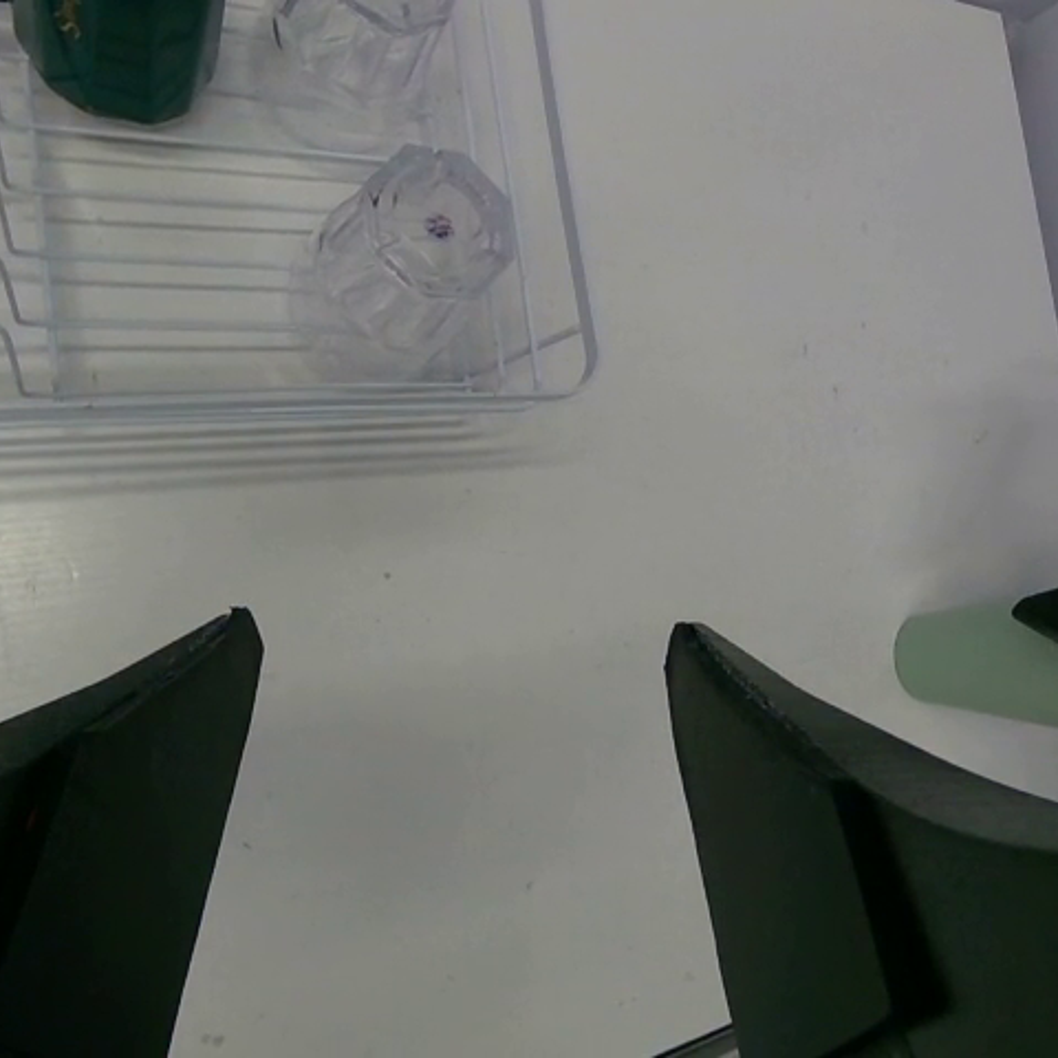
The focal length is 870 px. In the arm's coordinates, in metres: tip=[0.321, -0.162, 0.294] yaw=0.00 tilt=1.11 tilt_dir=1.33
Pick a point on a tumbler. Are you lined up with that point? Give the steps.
Tumbler: pixel (408, 230)
Going straight down, the gripper lands at: (216, 664)
Gap right in the picture ~ 0.046 m
Gap up in the picture ~ 0.172 m
Picture right, in the arm's axes = (cos(yaw), sin(yaw)) = (cos(0.00), sin(0.00)) = (1.000, 0.000)
Picture up, in the arm's axes = (-sin(yaw), cos(yaw)) = (0.000, 1.000)
Move = gap right * picture right + gap up * picture up = 0.046 * (1.000, 0.000) + 0.172 * (0.000, 1.000) = (0.046, 0.172) m
Target = tip + move = (0.321, -0.162) + (0.046, 0.172) = (0.367, 0.010) m
Distance to move = sqrt(0.046**2 + 0.172**2) = 0.178 m
Lined up (within 0.02 m)? 0.178 >= 0.02, so no
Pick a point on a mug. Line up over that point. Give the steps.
Mug: pixel (111, 51)
Going straight down, the gripper lands at: (216, 664)
Gap right in the picture ~ -0.069 m
Gap up in the picture ~ 0.243 m
Picture right, in the arm's axes = (cos(yaw), sin(yaw)) = (cos(0.00), sin(0.00)) = (1.000, 0.000)
Picture up, in the arm's axes = (-sin(yaw), cos(yaw)) = (0.000, 1.000)
Move = gap right * picture right + gap up * picture up = -0.069 * (1.000, 0.000) + 0.243 * (0.000, 1.000) = (-0.069, 0.243) m
Target = tip + move = (0.321, -0.162) + (-0.069, 0.243) = (0.252, 0.081) m
Distance to move = sqrt((-0.069)**2 + 0.243**2) = 0.253 m
Lined up before the move (within 0.02 m)? 0.253 >= 0.02, so no
